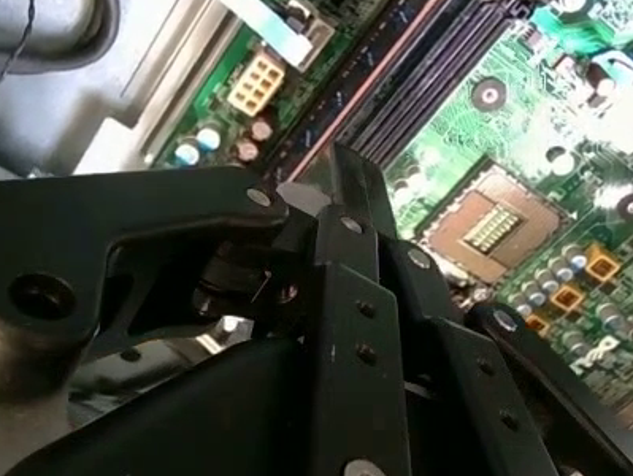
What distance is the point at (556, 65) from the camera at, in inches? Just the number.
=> 8.0
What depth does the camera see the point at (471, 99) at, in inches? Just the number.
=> 8.3
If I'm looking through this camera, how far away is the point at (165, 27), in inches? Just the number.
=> 8.3
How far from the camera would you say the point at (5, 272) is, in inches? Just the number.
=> 2.8
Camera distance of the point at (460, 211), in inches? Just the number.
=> 9.2
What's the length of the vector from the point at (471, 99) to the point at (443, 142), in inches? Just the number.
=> 0.7
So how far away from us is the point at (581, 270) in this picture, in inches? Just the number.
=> 9.7
